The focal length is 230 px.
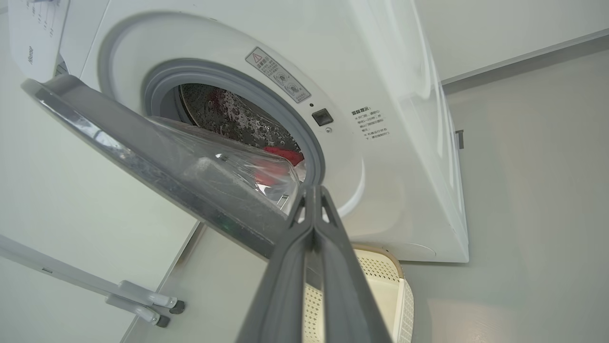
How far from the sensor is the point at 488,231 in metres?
0.492

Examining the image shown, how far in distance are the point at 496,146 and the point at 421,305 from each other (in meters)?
0.468

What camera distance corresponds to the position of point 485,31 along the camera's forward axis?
595 mm

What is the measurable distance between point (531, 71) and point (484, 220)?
57.5 cm

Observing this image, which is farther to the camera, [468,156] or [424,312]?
[468,156]

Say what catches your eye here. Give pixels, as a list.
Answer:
- grey rubber gasket (156, 81)
- white warning sticker (277, 75)

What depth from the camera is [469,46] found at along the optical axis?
63.6 cm

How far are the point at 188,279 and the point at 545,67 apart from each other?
1575 millimetres

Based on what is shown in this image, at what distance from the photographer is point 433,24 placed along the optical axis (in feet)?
2.080

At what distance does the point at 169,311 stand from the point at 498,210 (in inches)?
46.86

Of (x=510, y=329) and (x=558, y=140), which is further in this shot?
(x=558, y=140)

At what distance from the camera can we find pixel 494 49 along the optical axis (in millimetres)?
618

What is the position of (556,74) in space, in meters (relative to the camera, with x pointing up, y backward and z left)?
(0.344, -0.636, -0.746)

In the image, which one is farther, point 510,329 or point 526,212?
point 526,212

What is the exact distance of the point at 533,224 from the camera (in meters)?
0.449

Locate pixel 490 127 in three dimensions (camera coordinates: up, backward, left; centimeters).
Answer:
(18.2, -65.7, -54.3)

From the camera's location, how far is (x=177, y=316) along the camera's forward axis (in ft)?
3.146

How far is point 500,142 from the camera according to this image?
610 mm
